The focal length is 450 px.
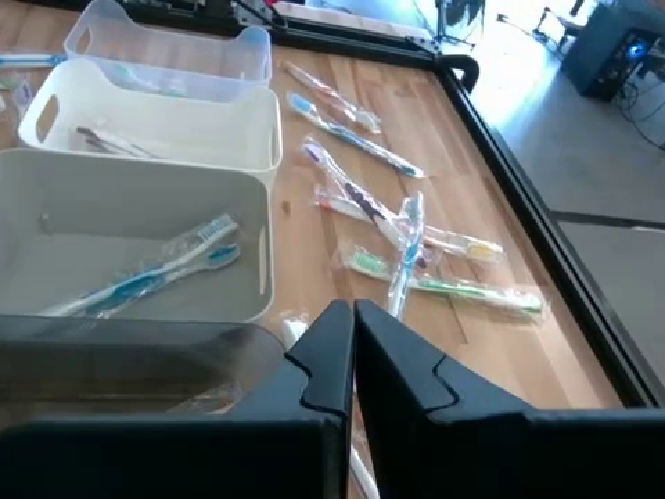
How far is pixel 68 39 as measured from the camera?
0.41 metres

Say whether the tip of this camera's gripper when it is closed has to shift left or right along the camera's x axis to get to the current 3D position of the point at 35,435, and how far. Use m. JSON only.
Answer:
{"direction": "left", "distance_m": 0.030}

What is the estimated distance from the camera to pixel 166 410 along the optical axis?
287 millimetres

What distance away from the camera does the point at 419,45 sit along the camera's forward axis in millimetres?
781

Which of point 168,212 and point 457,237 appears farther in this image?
point 457,237

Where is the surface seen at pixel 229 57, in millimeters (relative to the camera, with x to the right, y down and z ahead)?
(-133, -247, 573)

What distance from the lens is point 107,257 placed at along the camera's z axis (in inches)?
13.90

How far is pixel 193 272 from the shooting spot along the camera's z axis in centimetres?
35.7

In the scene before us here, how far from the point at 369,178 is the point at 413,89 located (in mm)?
261

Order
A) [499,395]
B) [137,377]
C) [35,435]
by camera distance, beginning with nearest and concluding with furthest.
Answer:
[35,435], [499,395], [137,377]

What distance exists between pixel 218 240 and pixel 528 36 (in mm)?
4205

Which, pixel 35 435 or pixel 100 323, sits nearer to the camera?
pixel 35 435

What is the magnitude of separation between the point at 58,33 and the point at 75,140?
10.19 inches

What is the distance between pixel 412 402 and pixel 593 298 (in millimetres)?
452

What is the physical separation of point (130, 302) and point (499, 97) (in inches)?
117.34

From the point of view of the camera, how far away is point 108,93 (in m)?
0.42

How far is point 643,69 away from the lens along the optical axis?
309.5 centimetres

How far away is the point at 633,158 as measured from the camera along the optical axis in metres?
2.72

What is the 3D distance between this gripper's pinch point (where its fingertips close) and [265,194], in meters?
0.24

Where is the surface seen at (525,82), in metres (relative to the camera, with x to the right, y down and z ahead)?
(1.344, -1.164, 3.154)

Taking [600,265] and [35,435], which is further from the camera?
[600,265]

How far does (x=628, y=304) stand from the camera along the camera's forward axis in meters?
1.80

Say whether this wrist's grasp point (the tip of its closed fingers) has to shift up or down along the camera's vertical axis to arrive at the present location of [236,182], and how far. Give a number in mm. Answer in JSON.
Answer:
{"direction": "up", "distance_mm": 69}

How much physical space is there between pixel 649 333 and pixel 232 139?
6.065ft

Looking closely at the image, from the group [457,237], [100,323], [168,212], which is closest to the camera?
[100,323]

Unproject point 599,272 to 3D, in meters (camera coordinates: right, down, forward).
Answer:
(1.105, 0.094, 1.895)

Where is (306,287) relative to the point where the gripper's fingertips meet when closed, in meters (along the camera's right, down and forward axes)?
(-0.030, 0.015, 0.279)
